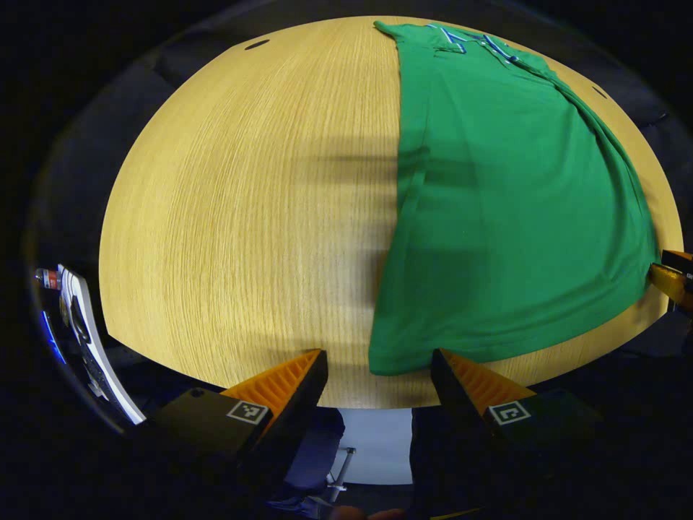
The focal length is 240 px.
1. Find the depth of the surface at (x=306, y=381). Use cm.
10.1 cm.
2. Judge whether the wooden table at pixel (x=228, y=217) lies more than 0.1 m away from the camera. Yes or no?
Yes.
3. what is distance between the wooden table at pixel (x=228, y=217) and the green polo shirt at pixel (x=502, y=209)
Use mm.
191 mm.
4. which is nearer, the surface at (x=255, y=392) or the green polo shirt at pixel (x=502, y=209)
The surface at (x=255, y=392).
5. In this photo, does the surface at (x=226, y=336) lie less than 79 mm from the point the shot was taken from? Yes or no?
No.
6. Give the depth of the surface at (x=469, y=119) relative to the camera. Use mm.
132 mm.
